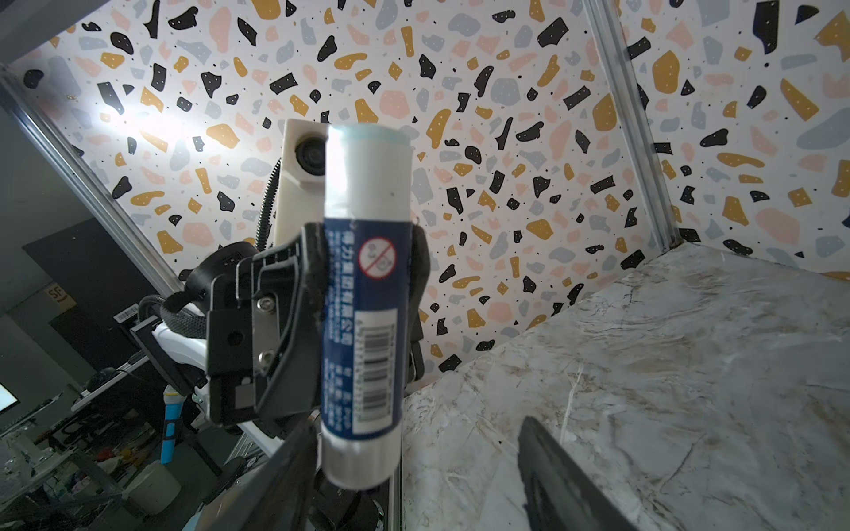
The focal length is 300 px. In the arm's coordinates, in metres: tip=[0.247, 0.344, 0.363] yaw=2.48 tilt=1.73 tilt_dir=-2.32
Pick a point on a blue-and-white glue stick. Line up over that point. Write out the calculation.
Blue-and-white glue stick: at (364, 299)
Spot straight below the gripper: (415, 433)
Error right in the image ≈ 0.009 m, after correcting for the viewing angle (in raw pixels, the point is left of the landing spot)
Error up in the image ≈ -0.007 m, after correcting for the viewing angle (in raw pixels, the point is above the landing spot)
Image right, in the arm's axes = (cos(yaw), sin(yaw)) = (cos(2.48), sin(2.48)) = (-0.789, 0.614)
Image up, in the arm's axes = (-sin(yaw), cos(yaw)) = (-0.614, -0.789)
Move = error right × image right + error up × image up = 0.009 × (-0.789, 0.614) + (-0.007) × (-0.614, -0.789) = (-0.003, 0.011) m
New position = tip + move = (0.247, 0.344) + (-0.003, 0.011) = (0.244, 0.355) m
Distance to move = √((-0.003)² + 0.011²) = 0.011 m
Lined up already (within 0.02 m)? 0.011 < 0.02, so yes
